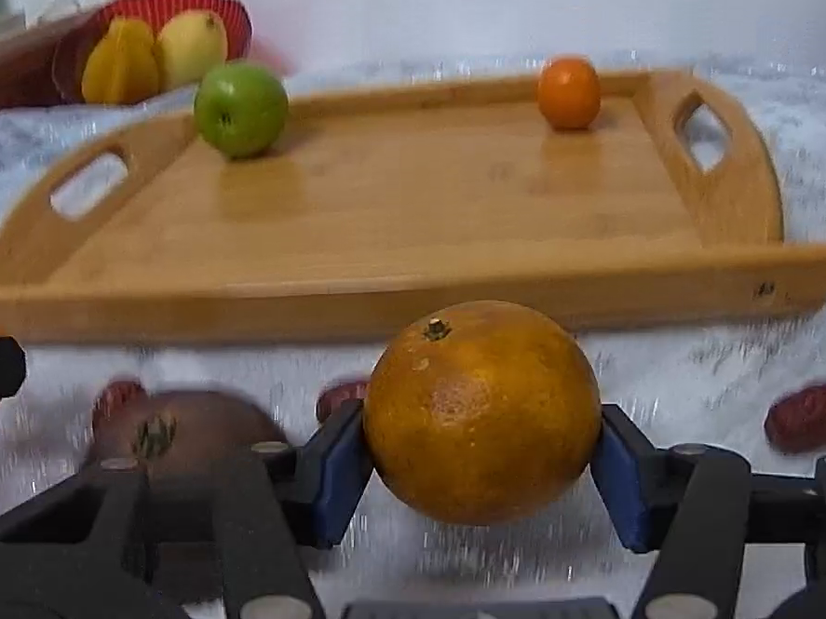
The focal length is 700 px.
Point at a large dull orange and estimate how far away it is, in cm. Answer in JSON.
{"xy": [481, 403], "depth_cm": 11.6}
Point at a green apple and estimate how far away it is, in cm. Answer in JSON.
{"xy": [238, 100], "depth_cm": 37.7}
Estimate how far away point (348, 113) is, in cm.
45.4
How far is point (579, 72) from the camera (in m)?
0.370
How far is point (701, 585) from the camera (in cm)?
6.2
